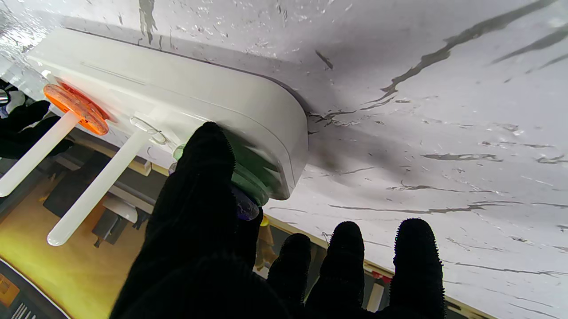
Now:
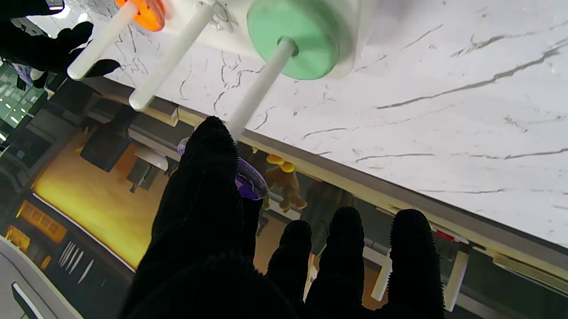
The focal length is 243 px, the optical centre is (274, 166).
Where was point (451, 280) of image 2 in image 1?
out of view
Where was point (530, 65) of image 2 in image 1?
[459, 210]
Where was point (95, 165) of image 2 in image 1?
[58, 215]
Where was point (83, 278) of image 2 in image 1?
out of view
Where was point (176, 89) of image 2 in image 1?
[144, 150]
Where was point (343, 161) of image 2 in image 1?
[309, 232]
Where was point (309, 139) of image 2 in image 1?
[276, 210]
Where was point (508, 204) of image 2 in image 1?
[468, 294]
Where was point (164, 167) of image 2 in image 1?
[133, 219]
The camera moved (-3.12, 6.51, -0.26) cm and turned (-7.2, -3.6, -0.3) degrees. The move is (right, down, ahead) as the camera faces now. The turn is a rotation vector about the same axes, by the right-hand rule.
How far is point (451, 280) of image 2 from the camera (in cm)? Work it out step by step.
Match in image 1: out of view, so can't triangulate
Depth ≈ 51.7 cm
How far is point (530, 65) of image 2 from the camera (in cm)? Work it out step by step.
Match in image 1: (459, 210)
Lens distortion: too large to triangulate
Depth ≈ 13.2 cm
